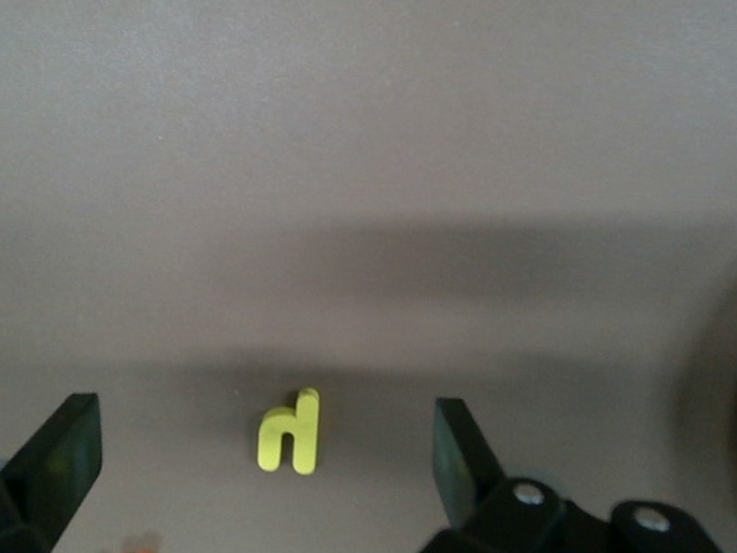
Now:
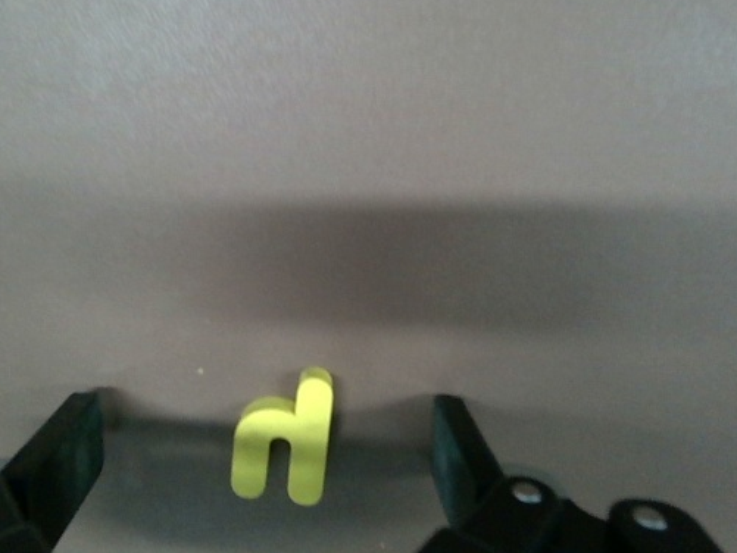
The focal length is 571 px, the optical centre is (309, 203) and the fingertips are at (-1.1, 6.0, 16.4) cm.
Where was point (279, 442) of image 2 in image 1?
[287, 435]
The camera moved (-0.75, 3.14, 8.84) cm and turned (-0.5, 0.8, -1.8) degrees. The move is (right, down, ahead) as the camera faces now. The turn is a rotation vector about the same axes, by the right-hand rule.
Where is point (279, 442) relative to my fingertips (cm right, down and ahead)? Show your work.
Same point in image 1: (287, 435)
Lens distortion: small
Without the rotation = (287, 435) rotated by (0.5, -0.8, 1.8) degrees = (272, 428)
Shift in y = 428 - 442 = -14 px
Pixels from centre = 428 - 203 = 225 px
Depth = (focal length · move down - pixels from centre · move ahead) / shift = (571 · 3.14 - 225 · 8.84) / (-14) = (1792.94 - 1989) / (-14) = -196.06 / (-14) = 14.0 cm
Right of the camera = (x - centre x) · depth / focal length = (279 - 309) · 14.0 / 571 = -0.7 cm
Down from the camera = (y - centre y) · depth / focal length = (442 - 203) · 14.0 / 571 = 5.9 cm
From the fingertips = (right, down, depth) - fingertips = (-0.7, 5.9, 14.0) - (-1.1, 6.0, 16.4) = (0.4, -0.1, -2.4) cm
If I closed now, would that point be between the fingertips? yes
